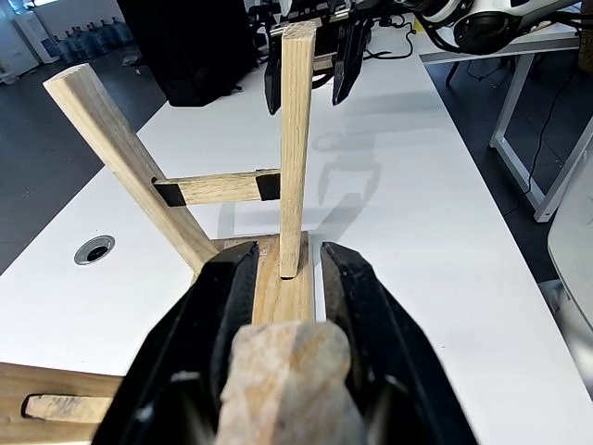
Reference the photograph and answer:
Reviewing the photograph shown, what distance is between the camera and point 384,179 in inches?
16.87

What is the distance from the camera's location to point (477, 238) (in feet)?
1.093

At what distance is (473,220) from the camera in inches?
13.92

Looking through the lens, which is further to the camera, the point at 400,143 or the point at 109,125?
the point at 400,143

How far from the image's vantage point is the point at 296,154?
202mm

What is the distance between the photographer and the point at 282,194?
22.7cm

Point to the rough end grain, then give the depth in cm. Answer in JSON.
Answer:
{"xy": [288, 372], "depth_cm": 5.7}

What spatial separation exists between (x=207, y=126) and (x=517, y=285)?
61.9 centimetres

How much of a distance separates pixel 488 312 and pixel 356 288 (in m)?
0.271

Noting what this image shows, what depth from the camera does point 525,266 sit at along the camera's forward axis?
300 millimetres

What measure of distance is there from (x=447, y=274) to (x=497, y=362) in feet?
0.305

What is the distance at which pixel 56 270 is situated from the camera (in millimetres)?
374

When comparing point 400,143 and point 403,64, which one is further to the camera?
point 403,64

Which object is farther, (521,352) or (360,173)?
(360,173)

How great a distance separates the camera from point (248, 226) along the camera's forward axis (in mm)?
391

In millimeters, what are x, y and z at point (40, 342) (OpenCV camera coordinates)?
(-280, 114, 303)

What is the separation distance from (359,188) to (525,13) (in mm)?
250

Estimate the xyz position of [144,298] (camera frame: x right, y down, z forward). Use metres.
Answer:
(-0.179, 0.070, 0.328)
